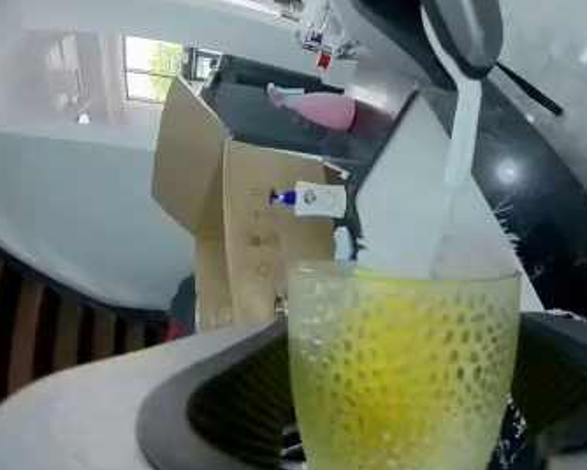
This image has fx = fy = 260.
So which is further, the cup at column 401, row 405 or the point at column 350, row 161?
point at column 350, row 161

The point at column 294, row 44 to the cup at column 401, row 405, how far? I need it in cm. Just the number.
166.9

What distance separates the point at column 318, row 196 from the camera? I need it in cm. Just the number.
58.9

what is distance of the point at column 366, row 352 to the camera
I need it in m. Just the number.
0.074

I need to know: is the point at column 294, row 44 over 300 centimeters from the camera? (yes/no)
No

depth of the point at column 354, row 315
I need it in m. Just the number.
0.076

